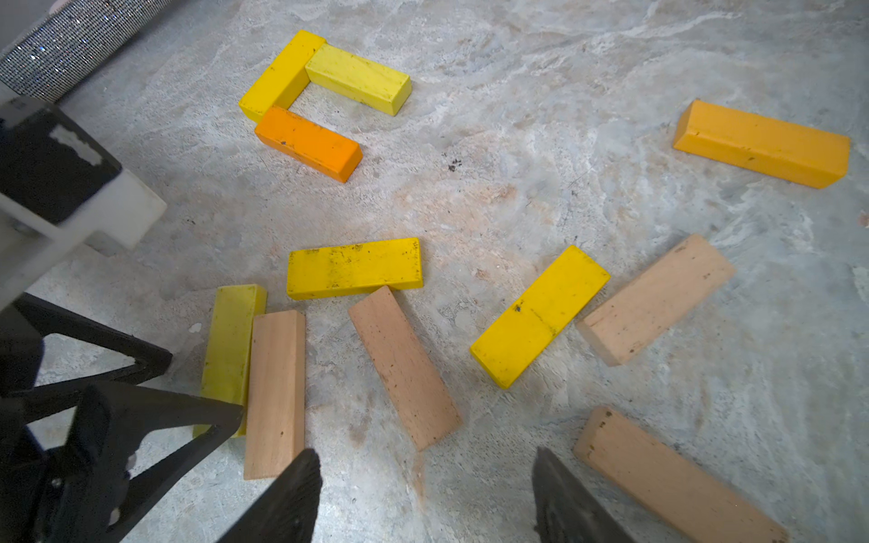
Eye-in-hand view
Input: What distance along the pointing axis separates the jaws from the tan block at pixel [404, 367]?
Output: 3.1 inches
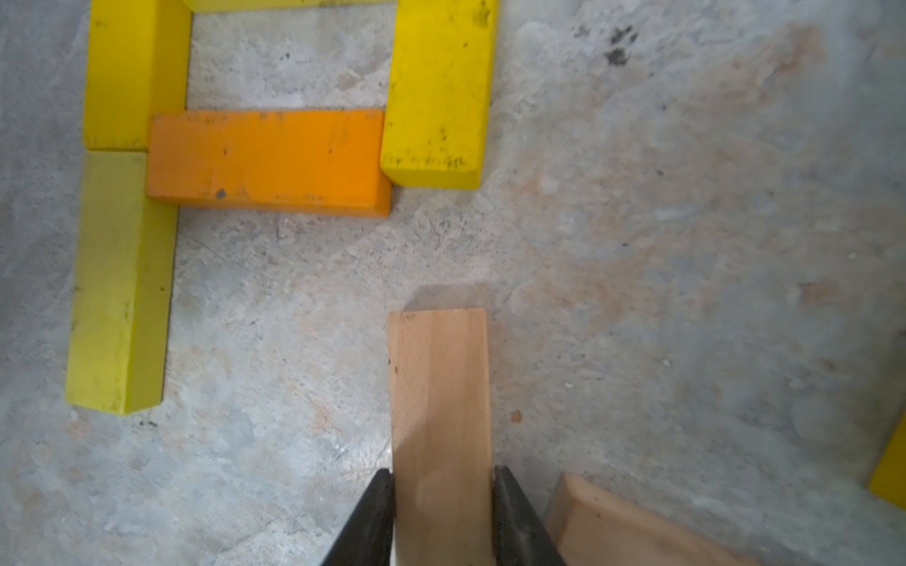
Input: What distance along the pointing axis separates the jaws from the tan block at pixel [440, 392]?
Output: 0.3 inches
